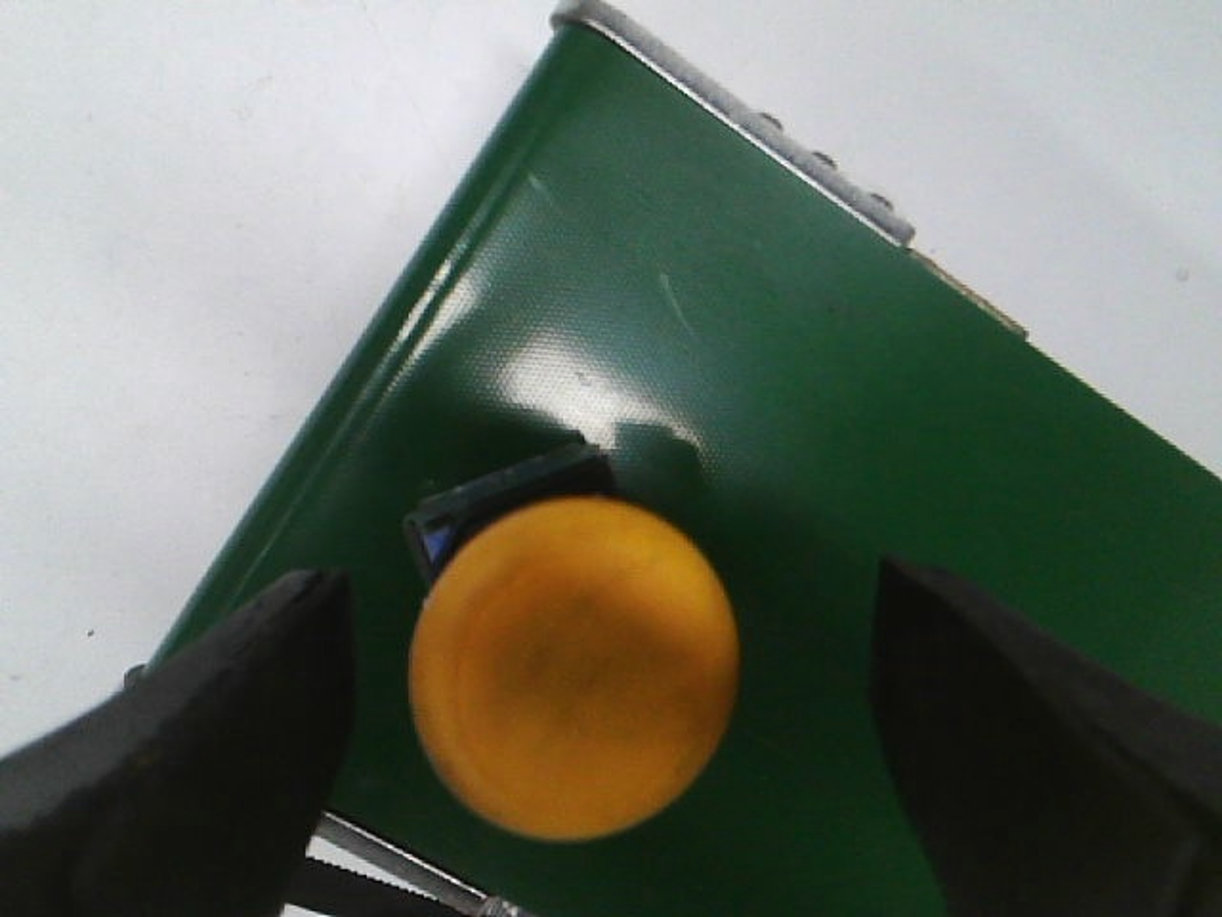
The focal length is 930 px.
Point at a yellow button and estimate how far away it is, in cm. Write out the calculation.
Pixel: (575, 660)
Endpoints: (573, 497), (573, 839)
Size in the image = 839 - 497 = 342 px
True size ≈ 4.3 cm
Depth = focal length * true size / size in the image = 930 * 4.3 / 342 = 11.7 cm
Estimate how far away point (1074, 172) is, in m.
0.266
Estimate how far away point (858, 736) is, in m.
0.193
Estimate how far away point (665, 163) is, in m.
0.177
